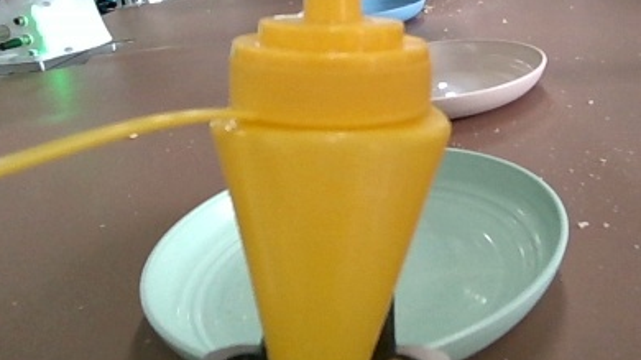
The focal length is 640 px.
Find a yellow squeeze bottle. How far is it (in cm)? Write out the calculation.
Pixel: (332, 161)
Edge pixels: (217, 147), (422, 206)
Size in pixels = √((422 - 217)² + (206 - 147)²) = 213 px
Real size ≈ 3.8 cm
Distance = focal length × real size / size in pixels = 640 × 3.8 / 213 = 11.4 cm
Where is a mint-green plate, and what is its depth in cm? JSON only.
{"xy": [488, 244], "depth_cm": 31.0}
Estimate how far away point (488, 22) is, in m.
0.866
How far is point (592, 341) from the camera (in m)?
0.247
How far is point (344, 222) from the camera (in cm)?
10.7
